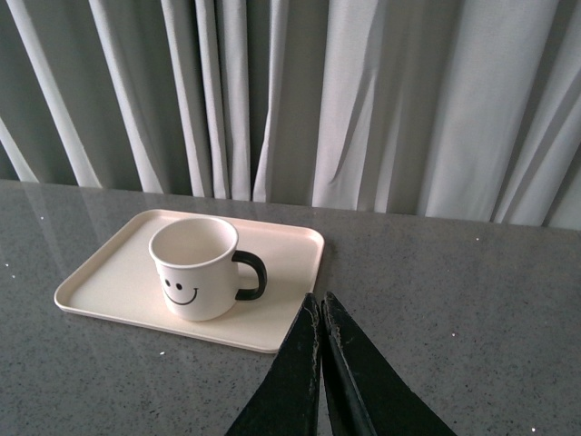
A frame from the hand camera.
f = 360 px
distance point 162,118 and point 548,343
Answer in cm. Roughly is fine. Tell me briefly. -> The vector from point 162,118 to point 548,343 has a length of 63 cm.
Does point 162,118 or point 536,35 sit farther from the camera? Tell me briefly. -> Measured from the camera, the farther of point 162,118 and point 536,35 is point 162,118.
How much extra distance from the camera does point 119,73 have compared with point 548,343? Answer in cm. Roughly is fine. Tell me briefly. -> Point 119,73 is more remote from the camera than point 548,343 by 16 cm.
